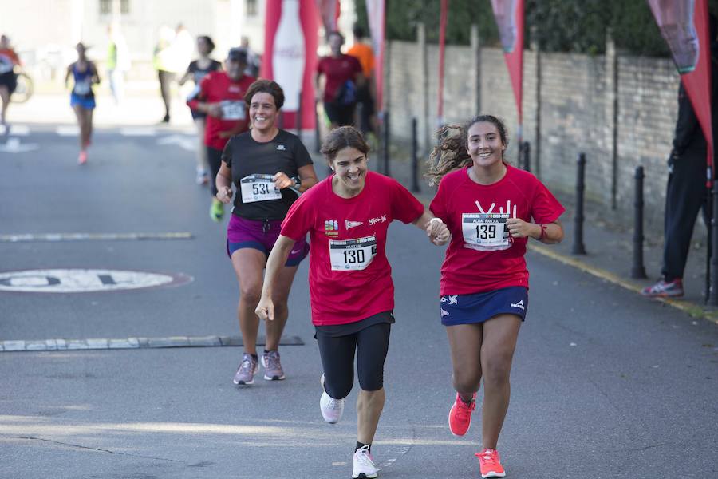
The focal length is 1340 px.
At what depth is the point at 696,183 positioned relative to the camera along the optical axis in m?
11.0

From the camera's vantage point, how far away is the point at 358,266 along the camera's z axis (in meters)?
6.46

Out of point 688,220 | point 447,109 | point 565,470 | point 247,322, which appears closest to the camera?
point 565,470

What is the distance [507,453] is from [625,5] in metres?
10.1

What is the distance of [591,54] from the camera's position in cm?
1725

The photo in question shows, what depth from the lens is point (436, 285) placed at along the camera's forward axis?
1204 cm

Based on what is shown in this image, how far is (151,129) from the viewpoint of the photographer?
1180 inches

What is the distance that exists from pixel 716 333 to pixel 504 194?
3.89 m

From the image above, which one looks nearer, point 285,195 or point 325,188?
point 325,188

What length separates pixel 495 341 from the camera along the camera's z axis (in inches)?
253

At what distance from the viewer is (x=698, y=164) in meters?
11.0

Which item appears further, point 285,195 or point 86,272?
point 86,272

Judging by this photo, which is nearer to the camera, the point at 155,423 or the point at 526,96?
the point at 155,423

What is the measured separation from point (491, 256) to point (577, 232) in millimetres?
7093

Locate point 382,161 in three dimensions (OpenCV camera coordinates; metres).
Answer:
(0.39, -1.30, 22.39)

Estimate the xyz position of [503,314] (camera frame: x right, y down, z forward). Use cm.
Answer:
(70, 36, 646)

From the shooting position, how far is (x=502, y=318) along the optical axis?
6.46m

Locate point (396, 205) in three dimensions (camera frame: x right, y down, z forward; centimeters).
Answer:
(19, -17, 661)

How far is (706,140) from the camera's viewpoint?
1059 cm

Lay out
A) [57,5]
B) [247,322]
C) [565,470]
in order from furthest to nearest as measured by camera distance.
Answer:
1. [57,5]
2. [247,322]
3. [565,470]

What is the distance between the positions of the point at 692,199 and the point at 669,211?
22 cm

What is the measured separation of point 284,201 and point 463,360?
2.37 metres

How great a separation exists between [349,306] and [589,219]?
1005cm
